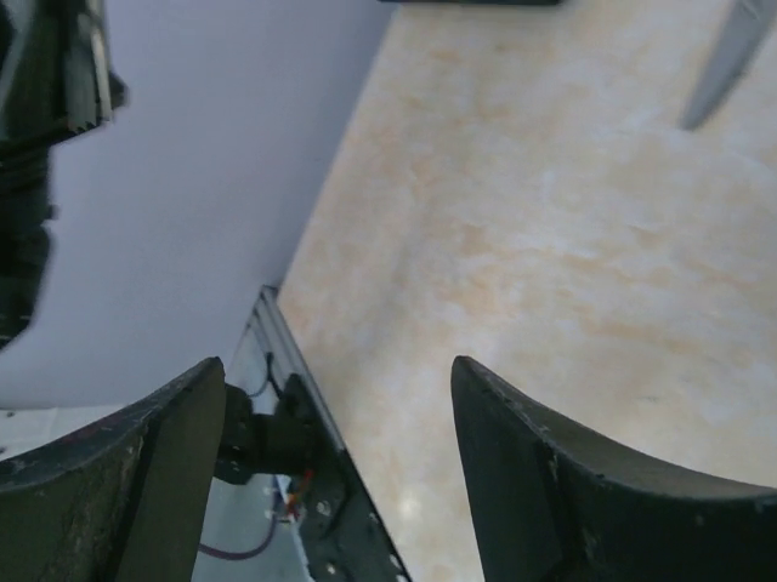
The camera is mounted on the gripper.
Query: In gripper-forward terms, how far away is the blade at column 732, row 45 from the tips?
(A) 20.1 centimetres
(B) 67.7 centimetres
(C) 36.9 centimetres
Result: A
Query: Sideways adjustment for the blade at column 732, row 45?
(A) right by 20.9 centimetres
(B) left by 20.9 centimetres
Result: A
